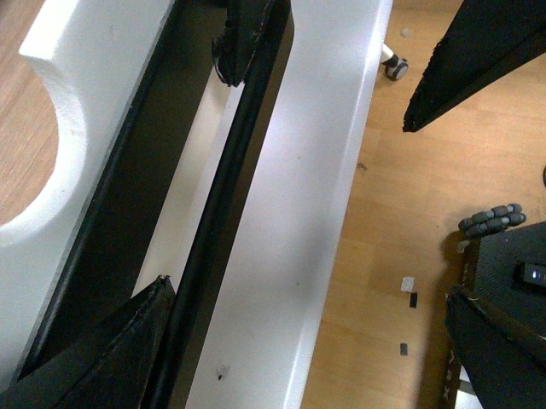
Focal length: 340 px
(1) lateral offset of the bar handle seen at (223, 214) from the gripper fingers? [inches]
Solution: It's 0.9 in left.
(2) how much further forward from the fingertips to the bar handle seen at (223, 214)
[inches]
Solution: Around 0.3 in to go.
